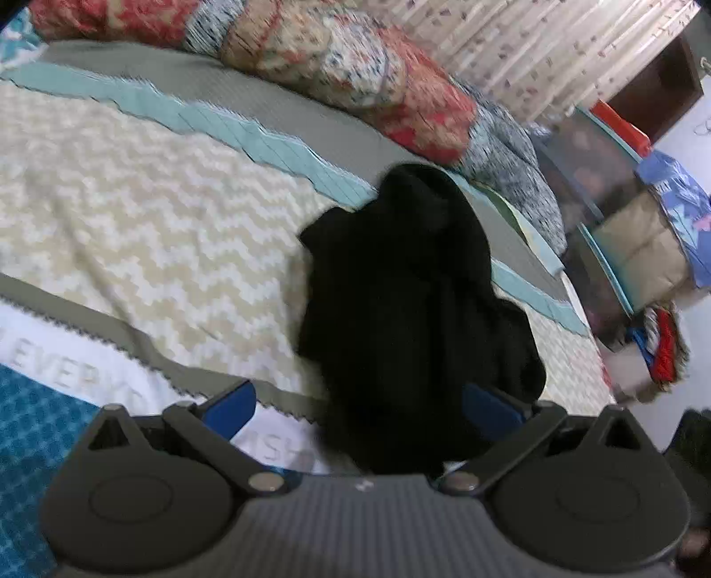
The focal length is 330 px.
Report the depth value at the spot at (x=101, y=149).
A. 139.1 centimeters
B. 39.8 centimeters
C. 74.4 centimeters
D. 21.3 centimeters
D.

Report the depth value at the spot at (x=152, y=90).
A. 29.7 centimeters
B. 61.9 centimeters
A.

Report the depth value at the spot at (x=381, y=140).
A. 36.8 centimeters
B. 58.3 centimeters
B.

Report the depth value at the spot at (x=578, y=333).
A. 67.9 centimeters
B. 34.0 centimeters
A.

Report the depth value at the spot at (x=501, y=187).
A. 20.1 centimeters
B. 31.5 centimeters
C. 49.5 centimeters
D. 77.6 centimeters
D.

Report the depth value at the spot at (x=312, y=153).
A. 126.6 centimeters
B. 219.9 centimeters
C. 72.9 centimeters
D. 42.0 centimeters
D.

